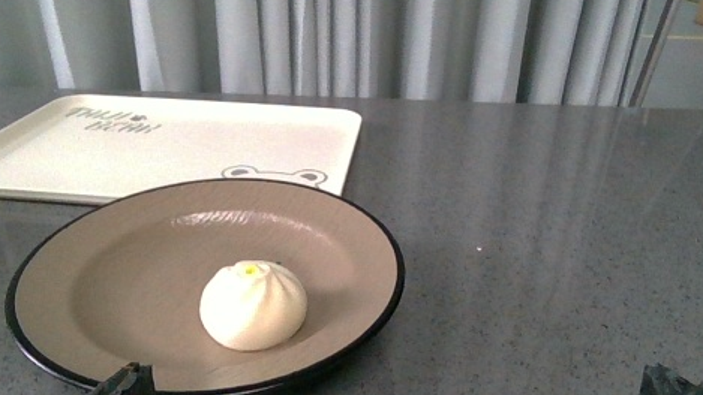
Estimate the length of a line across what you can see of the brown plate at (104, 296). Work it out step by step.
Physical size ≈ 21.5 cm
Opposite edges: (6, 310), (404, 270)
Apparent size = sqrt((404 - 6)^2 + (310 - 270)^2) = 400 px
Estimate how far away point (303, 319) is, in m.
0.327
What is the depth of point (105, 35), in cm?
79.4
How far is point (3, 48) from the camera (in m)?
0.823
